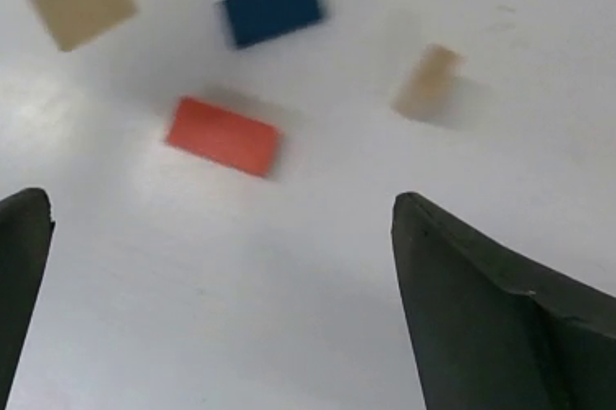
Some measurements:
A scanner reads this picture one horizontal line at a time, beginning with the top line. Which of the small blue block seen at (273, 10) or the orange-red block seen at (213, 133) does it reach first?

the small blue block

Suppose a fan blew on the orange-red block seen at (213, 133) from the side that faces away from the centre of the picture. Which way would it get pushed, left or right?

right

